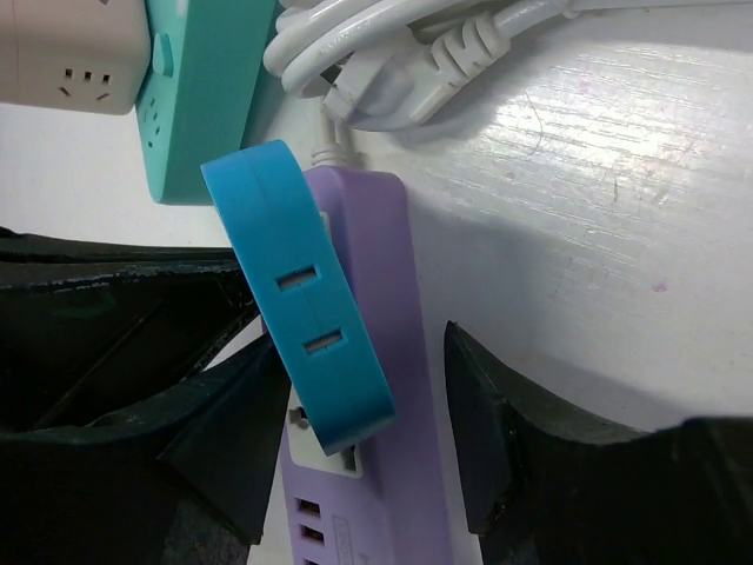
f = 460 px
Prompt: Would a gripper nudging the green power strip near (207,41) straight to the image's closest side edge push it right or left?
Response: Left

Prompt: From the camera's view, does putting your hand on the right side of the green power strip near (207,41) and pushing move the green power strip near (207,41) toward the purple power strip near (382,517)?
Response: No

